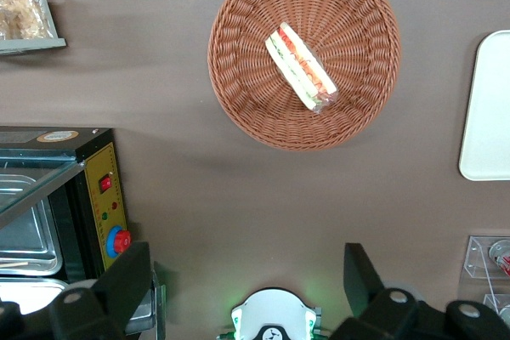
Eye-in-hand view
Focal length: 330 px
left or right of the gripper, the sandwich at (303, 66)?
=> right
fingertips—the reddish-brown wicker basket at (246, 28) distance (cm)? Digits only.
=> 43.9
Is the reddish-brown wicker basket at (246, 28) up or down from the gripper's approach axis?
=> up
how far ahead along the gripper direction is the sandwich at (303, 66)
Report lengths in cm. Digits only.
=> 32.6
